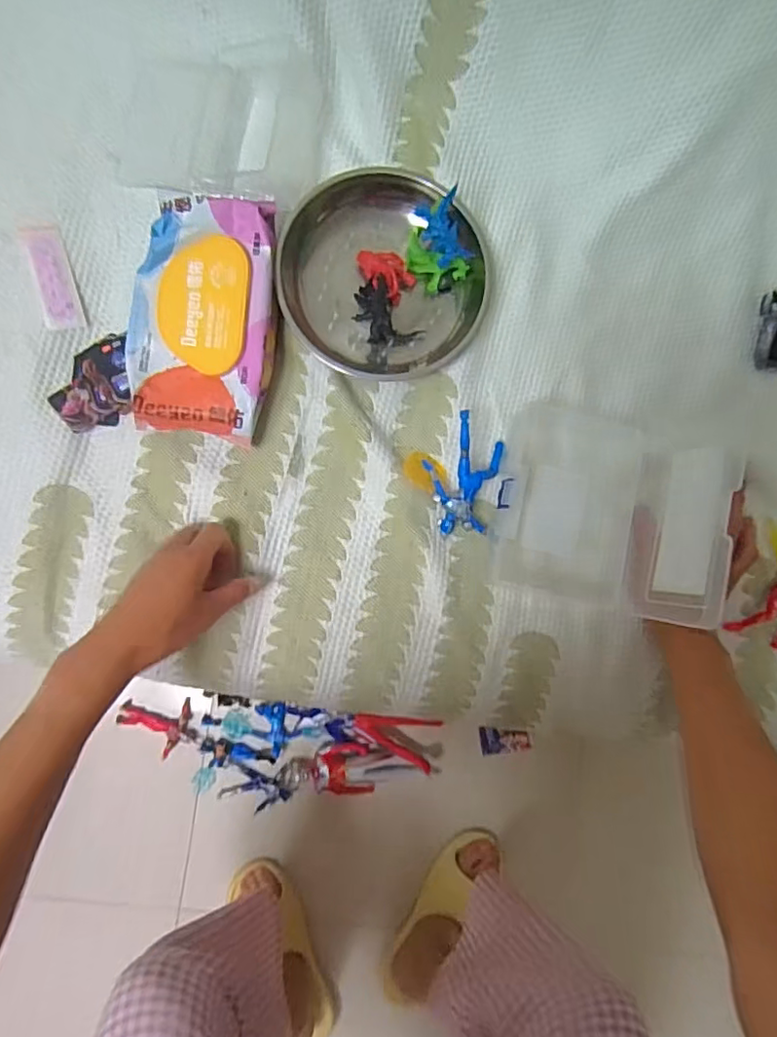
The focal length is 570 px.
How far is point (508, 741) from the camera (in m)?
0.920
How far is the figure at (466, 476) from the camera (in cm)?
50.4
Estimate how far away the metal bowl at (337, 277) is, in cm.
51.4
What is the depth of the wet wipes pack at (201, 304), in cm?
48.8
